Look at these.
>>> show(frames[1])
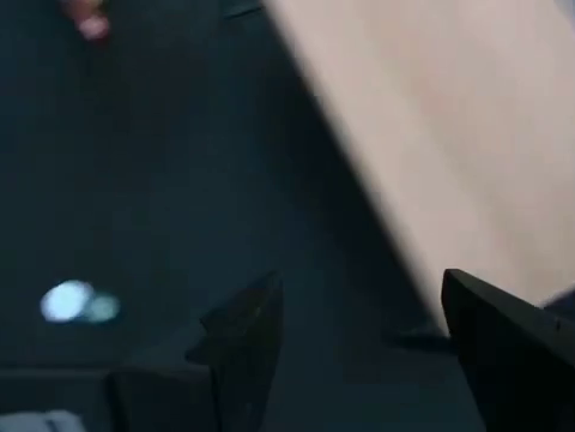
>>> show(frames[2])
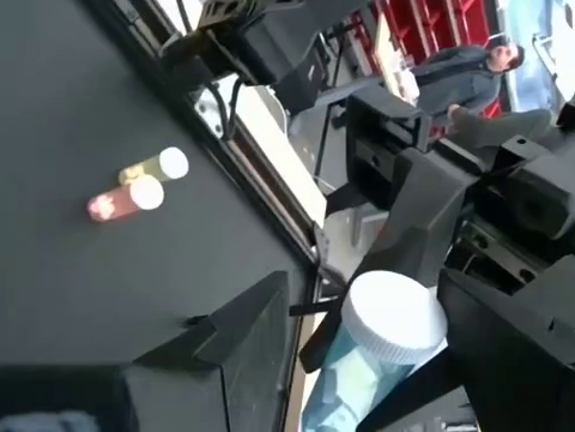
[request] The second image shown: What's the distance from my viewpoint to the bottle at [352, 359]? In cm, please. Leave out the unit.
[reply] 9.6
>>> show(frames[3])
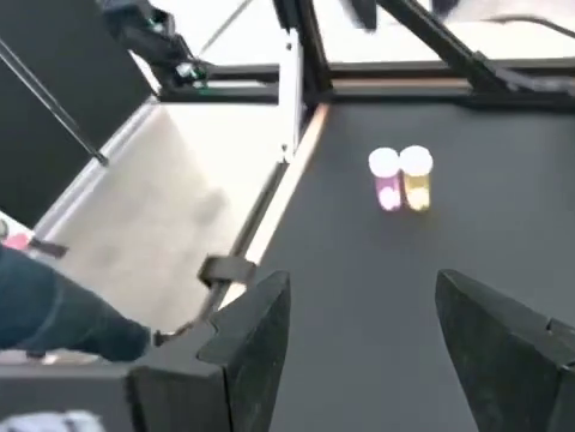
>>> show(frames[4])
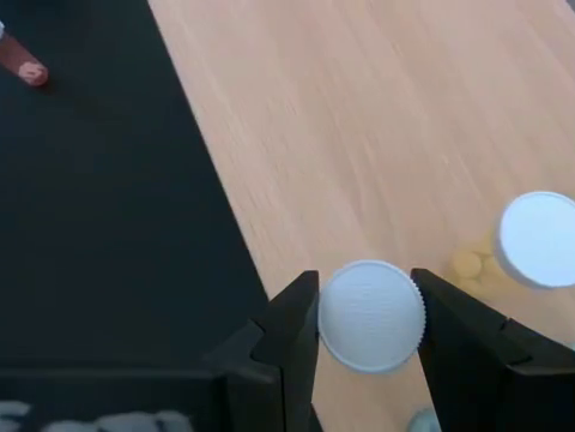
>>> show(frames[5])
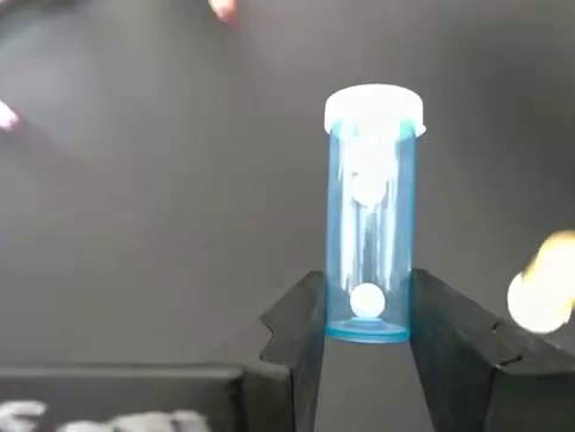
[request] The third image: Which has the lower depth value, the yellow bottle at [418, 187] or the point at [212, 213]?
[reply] yellow bottle at [418, 187]
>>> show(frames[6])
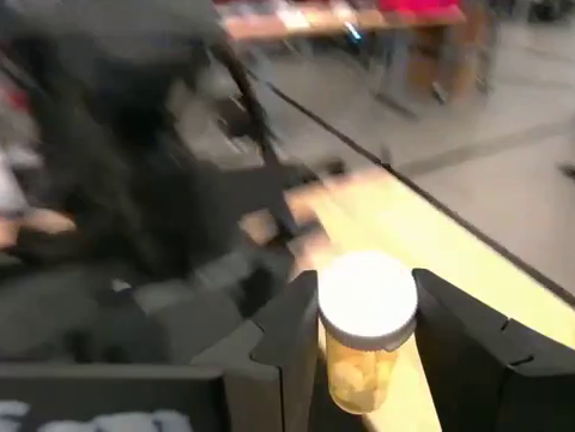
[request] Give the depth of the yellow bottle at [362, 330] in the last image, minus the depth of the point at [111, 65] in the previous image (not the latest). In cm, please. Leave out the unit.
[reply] -31.6
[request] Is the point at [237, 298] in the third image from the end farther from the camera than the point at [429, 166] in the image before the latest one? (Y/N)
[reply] Y.
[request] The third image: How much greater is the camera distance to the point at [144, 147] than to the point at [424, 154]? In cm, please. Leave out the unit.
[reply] 186.4
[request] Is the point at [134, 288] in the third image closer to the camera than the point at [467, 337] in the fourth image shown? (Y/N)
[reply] N.
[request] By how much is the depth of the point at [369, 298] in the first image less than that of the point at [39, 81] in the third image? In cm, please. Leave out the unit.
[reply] 154.1
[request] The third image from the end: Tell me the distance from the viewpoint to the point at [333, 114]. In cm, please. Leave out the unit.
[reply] 18.2
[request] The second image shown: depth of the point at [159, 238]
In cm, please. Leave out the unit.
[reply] 40.1
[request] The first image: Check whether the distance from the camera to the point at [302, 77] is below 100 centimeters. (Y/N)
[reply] Y.
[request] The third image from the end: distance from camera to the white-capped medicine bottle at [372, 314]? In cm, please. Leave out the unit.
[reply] 8.9
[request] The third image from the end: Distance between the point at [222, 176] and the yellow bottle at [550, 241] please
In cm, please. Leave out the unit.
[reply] 13.3
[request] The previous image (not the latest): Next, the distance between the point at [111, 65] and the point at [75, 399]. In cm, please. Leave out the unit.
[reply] 43.4
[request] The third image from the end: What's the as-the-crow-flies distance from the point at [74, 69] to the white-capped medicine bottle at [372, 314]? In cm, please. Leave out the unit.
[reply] 41.1
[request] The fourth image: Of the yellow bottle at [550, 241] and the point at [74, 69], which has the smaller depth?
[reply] yellow bottle at [550, 241]
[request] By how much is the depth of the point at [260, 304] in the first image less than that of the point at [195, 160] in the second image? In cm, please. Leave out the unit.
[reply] 39.6
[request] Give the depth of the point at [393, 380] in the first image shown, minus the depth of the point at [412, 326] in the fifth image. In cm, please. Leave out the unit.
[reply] 22.4
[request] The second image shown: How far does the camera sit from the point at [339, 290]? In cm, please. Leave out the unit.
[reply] 68.1
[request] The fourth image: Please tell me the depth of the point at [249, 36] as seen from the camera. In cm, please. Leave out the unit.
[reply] 20.1
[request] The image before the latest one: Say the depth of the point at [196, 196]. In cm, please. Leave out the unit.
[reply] 29.2
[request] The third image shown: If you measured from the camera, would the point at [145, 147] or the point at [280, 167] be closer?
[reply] point at [280, 167]
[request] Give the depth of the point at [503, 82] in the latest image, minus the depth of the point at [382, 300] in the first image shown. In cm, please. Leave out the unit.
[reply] 335.8
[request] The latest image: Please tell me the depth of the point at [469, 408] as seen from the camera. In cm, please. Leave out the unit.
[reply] 6.8
